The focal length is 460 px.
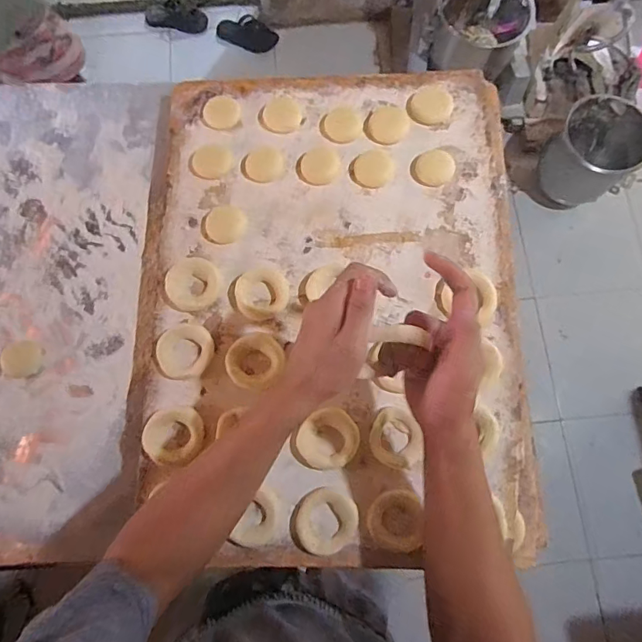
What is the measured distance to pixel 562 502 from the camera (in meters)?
1.474

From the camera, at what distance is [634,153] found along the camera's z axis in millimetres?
1420

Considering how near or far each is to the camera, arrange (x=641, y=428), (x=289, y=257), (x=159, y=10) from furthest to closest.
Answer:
(x=159, y=10) > (x=641, y=428) > (x=289, y=257)

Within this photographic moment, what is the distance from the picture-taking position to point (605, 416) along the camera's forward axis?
4.731ft

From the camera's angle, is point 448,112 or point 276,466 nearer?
point 276,466

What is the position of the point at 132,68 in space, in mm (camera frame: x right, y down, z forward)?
(-702, -939, 1713)

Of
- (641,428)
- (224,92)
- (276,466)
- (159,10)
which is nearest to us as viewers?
(276,466)

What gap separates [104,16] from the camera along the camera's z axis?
1.728 metres

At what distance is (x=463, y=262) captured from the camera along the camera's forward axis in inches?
21.94

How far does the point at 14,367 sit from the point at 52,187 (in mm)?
247

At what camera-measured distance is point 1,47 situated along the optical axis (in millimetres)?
995

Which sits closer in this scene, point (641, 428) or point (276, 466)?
point (276, 466)

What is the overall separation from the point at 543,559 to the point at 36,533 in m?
1.502

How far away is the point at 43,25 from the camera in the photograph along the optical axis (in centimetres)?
101.0

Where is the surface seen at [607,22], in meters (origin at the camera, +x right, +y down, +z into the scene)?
(0.901, -0.940, 1.452)

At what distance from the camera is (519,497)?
1.634 ft

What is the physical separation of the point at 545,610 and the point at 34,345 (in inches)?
63.75

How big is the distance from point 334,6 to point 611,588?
212.8 cm

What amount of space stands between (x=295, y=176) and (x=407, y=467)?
377mm

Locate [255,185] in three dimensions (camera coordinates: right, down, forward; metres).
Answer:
(-0.083, -0.173, 0.589)

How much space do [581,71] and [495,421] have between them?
5.113ft

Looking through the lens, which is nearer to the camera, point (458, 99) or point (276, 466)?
point (276, 466)

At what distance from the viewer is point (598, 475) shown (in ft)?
4.679
